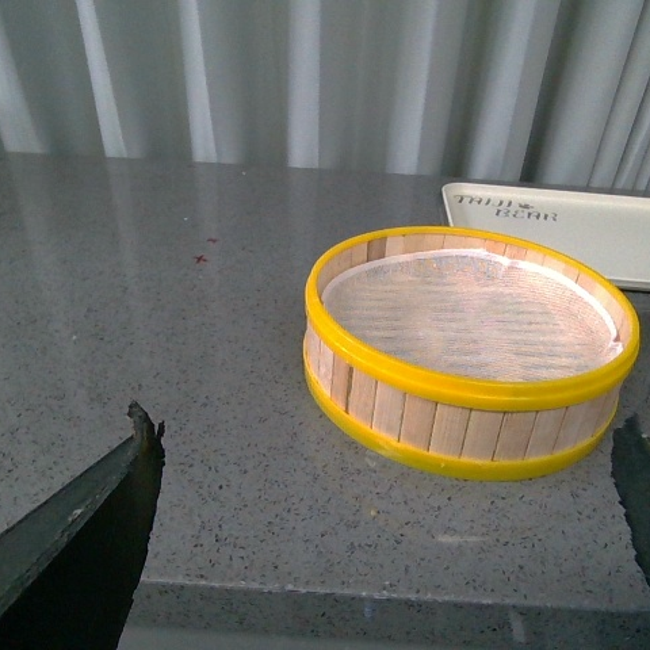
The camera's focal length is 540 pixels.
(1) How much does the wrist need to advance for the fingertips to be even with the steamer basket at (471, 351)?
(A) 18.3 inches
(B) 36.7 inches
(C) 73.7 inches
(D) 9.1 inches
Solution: D
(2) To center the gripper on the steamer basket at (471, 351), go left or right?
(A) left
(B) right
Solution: B
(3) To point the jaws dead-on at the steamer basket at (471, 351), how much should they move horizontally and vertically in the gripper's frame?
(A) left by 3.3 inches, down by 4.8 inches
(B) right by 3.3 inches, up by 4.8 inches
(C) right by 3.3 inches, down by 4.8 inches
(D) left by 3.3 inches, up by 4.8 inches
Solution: C
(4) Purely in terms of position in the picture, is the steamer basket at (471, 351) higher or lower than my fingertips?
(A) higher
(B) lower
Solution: A
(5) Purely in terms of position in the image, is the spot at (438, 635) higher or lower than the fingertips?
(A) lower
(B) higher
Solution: A
